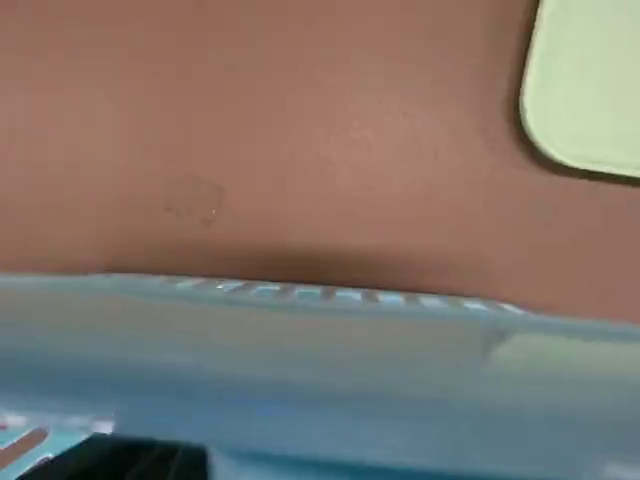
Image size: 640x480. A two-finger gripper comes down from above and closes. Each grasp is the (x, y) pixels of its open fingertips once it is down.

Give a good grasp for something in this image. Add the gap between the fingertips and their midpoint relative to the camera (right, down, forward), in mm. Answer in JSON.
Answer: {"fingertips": [[489, 328], [501, 284]], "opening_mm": 24, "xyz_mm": [90, 33, 202]}

